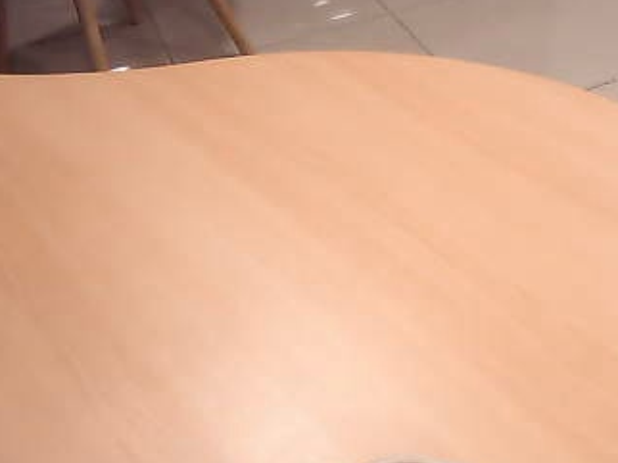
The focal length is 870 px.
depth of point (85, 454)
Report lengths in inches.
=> Depth: 19.1 inches.
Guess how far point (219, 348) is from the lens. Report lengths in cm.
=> Maybe 52.5 centimeters.
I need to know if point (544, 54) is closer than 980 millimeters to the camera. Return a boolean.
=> False
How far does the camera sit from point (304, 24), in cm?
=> Close to 236.5 centimeters.
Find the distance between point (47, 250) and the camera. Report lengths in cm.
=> Somewhere near 61.9 centimeters.
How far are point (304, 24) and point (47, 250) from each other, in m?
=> About 1.844 meters, straight-line.
